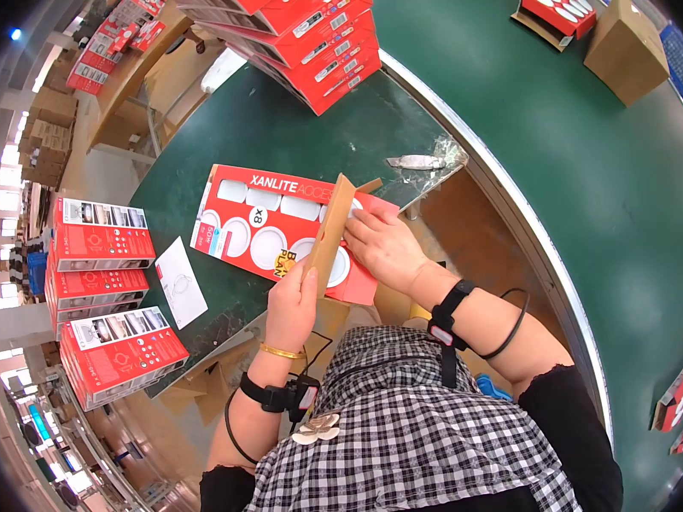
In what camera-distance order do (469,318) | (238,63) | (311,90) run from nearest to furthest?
(469,318)
(311,90)
(238,63)

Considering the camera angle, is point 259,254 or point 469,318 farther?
point 259,254

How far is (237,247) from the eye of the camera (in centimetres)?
45.3

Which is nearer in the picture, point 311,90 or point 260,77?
point 311,90

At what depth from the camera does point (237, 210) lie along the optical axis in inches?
18.28

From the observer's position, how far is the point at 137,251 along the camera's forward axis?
1.794 feet

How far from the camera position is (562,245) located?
16.08 inches

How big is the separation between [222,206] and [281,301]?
0.276 metres

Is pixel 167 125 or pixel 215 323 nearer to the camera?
pixel 215 323

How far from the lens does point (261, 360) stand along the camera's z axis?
0.299 m

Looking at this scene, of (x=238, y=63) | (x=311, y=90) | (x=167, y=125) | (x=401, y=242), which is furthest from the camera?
(x=167, y=125)

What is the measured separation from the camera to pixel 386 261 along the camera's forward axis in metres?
0.344

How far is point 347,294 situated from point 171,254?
49.5 centimetres

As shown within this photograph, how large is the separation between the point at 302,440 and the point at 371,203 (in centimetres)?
34.1

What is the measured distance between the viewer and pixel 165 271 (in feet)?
1.957

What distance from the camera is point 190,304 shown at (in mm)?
568

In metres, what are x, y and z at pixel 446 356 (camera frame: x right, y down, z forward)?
(0.151, 0.146, 0.339)

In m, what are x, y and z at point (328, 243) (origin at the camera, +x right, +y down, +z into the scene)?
(-0.018, -0.017, 0.369)

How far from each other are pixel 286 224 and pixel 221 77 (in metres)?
0.910

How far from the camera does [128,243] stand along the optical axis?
0.531 meters

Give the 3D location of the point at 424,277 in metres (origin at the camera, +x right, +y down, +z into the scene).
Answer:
(0.110, 0.029, 0.333)

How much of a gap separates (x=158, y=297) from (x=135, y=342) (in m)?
0.170

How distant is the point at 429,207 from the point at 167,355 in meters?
1.175
